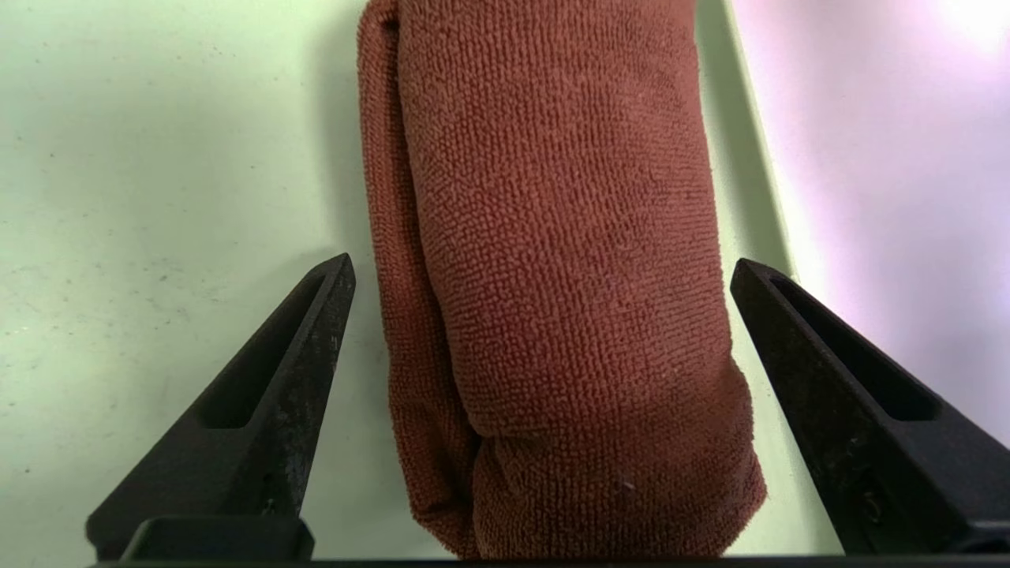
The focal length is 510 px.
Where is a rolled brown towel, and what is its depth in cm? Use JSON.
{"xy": [553, 277], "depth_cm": 8.6}
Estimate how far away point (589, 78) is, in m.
0.090
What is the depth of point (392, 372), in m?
0.116
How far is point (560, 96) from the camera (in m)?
0.089
